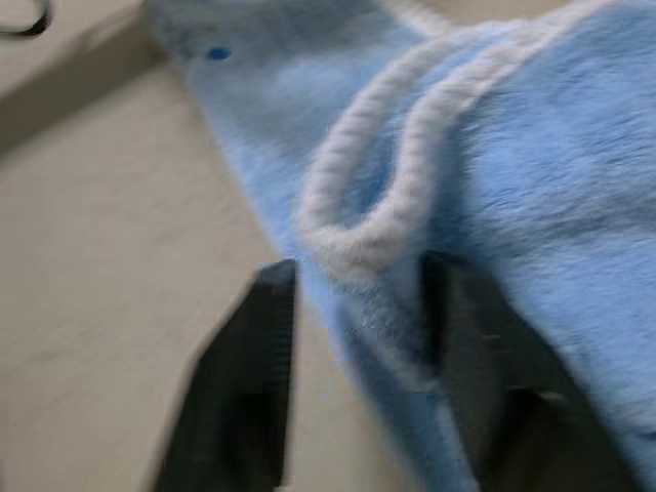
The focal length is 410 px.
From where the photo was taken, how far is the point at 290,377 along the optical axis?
0.073 meters

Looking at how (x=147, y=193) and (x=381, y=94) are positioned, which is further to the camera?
(x=147, y=193)

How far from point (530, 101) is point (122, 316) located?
0.150m

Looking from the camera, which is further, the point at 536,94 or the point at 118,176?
the point at 118,176

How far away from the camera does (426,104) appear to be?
0.298ft

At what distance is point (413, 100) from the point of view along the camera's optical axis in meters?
0.093

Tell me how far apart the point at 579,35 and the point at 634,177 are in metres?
0.036

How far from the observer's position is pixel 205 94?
184 millimetres

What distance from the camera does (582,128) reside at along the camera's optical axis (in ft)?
0.295

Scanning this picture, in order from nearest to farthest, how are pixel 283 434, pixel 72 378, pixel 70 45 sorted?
pixel 283 434
pixel 72 378
pixel 70 45

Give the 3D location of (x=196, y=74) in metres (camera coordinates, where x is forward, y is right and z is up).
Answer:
(0.189, -0.058, 0.081)

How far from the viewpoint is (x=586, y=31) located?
93 millimetres

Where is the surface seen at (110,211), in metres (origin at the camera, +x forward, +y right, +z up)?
(0.183, -0.095, 0.016)

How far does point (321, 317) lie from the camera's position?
0.394ft

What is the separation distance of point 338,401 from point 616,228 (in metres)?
0.080

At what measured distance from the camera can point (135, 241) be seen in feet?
0.559

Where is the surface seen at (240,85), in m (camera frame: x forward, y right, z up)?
(0.174, -0.035, 0.070)

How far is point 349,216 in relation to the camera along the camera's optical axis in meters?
0.083

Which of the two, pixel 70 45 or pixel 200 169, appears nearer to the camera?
pixel 200 169

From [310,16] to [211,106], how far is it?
6.1cm

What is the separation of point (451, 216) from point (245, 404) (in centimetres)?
6.2

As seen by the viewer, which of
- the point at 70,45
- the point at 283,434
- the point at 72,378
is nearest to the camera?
the point at 283,434

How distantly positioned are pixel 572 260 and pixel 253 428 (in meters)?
0.074
